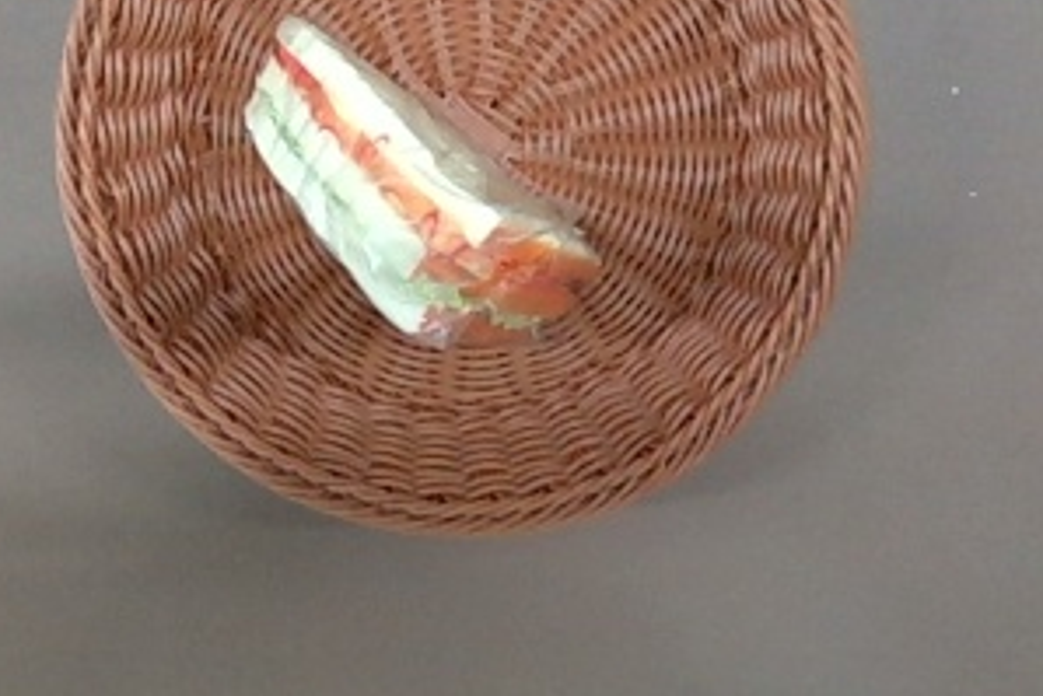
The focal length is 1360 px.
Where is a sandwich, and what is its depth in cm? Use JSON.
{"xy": [418, 187], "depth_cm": 43.9}
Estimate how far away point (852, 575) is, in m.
0.58
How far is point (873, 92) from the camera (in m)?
0.54
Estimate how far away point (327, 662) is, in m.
0.60
